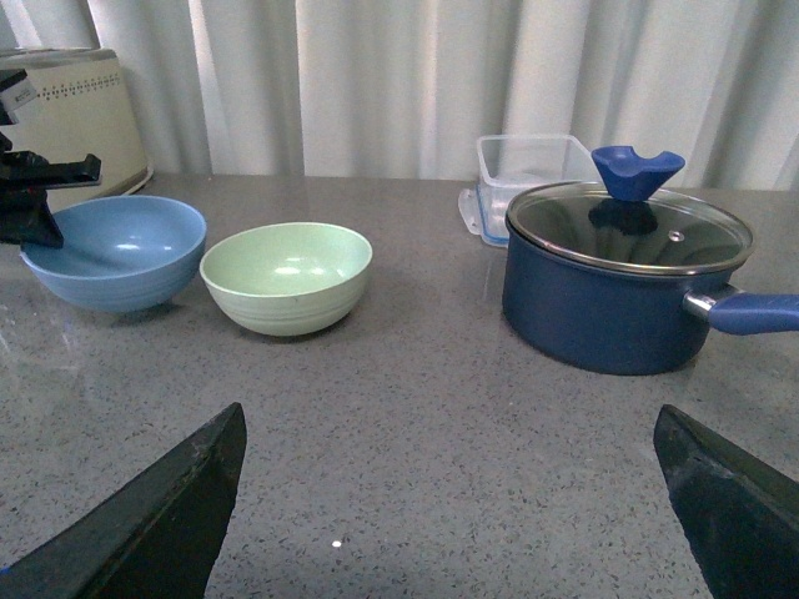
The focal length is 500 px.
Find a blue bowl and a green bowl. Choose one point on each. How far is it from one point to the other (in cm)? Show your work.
Blue bowl: pixel (134, 248), depth ≈ 46.3 cm
Green bowl: pixel (287, 280), depth ≈ 45.0 cm
Offset in the image plane ≈ 15.1 cm
Depth offset = 46.3 − 45.0 = 1.3 cm
Distance = √(offset in the image plane² + depth offset²) = √(15.1² + 1.3²) = 15.2 cm
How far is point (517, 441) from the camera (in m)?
0.299
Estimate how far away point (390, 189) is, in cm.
71.2
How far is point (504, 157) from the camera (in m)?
0.723
